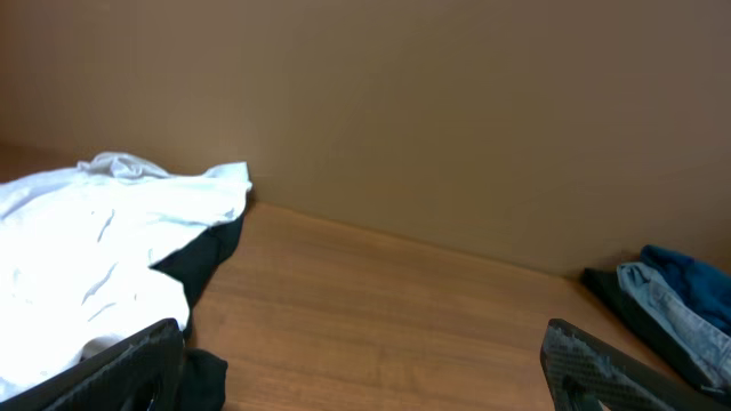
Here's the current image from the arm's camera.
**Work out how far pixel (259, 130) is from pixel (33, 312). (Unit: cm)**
About 38.1 centimeters.

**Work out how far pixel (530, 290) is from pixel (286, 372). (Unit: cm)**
About 45.1 centimeters.

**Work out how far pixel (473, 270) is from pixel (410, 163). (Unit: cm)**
About 21.0 centimeters.

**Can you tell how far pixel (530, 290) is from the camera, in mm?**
About 621 millimeters.

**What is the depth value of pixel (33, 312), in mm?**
About 261 millimeters.

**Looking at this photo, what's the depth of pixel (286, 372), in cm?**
About 33.5 centimeters.

